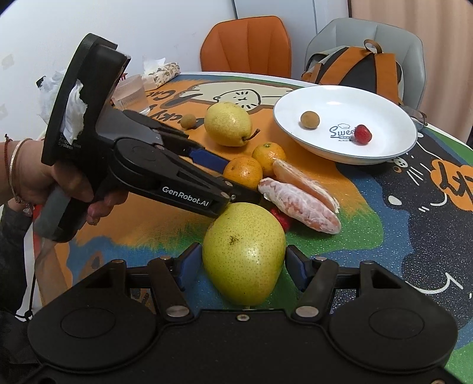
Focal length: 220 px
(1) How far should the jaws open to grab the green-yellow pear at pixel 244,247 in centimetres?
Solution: about 5.1 centimetres
